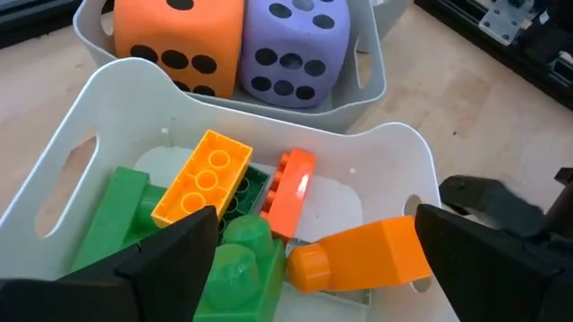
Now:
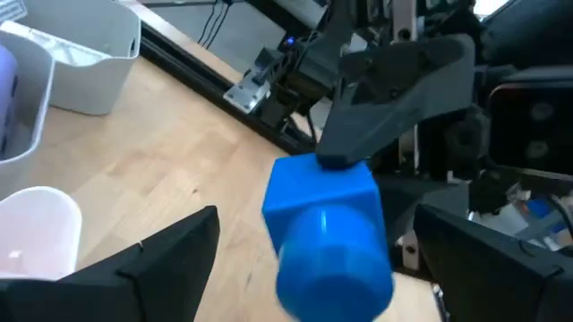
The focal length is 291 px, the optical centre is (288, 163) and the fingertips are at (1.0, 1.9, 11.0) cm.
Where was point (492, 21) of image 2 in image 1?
out of view
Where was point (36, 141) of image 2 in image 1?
[385, 83]
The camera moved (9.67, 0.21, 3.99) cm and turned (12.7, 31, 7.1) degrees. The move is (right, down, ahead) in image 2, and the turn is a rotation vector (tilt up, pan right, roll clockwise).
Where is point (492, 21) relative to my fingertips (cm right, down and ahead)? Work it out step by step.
Same point in image 1: out of view, so can't triangulate
Estimated depth ≈ 17.8 cm
Right of the camera ≈ 12.7 cm
Down from the camera ≈ -8.9 cm
From the fingertips = (right, down, depth) - fingertips = (12.7, -8.9, 17.8) - (1.0, 1.9, 11.0) = (11.7, -10.8, 6.8) cm
Between the fingers? no
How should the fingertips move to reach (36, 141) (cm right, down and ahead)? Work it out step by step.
Same point in image 1: (385, 83)
Lens distortion: small
Corrected for the turn = (385, 83) rotated by (-12.7, -31, -7.1) degrees = (216, 151)
Parallax in x = 216 - 36 = 180 px
Pixels from centre = 216 - 288 = -72 px
Depth = (focal length · move right - pixels from centre · move ahead) / parallax = (291 · 9.67 - (-72) · 3.99) / 180 = (2813.97 - (-287.28)) / 180 = 3101.25 / 180 = 17.2 cm
Right of the camera ≈ -15.2 cm
Down from the camera ≈ -1.3 cm
From the fingertips = (right, down, depth) - fingertips = (-15.2, -1.3, 17.2) - (1.0, 1.9, 11.0) = (-16.2, -3.2, 6.2) cm
Between the fingers? no
